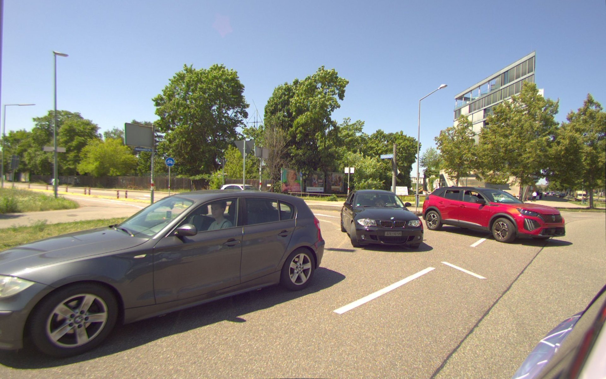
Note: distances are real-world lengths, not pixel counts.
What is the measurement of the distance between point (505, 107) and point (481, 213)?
31.4 metres

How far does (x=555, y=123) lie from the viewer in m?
31.3

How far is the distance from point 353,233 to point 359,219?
0.37m

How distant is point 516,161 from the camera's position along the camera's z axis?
33.3 meters

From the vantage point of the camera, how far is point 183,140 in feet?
151

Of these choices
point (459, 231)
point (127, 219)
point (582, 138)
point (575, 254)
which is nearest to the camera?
point (127, 219)

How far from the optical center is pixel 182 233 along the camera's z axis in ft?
15.5

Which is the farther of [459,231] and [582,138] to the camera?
[582,138]

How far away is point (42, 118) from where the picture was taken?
210 ft

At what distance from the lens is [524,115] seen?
3564 centimetres

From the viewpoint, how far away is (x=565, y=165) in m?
31.6

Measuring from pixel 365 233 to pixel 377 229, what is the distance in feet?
1.11

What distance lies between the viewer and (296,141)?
4017cm

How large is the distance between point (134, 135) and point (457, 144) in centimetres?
2819

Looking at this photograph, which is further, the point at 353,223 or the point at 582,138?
the point at 582,138

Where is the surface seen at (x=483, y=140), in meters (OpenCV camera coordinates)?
(18.52, -4.38, 31.46)

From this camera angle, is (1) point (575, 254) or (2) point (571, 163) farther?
(2) point (571, 163)

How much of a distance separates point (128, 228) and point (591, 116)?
47.0 metres

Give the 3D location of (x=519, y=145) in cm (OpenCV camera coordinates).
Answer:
(2205, -389, 3126)

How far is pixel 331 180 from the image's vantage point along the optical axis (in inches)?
1703

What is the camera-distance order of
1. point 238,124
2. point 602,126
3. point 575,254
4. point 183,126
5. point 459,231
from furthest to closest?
point 238,124
point 183,126
point 602,126
point 459,231
point 575,254

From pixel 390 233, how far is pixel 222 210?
4.51 m

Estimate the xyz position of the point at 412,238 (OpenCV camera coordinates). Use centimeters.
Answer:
(273, 122, 751)
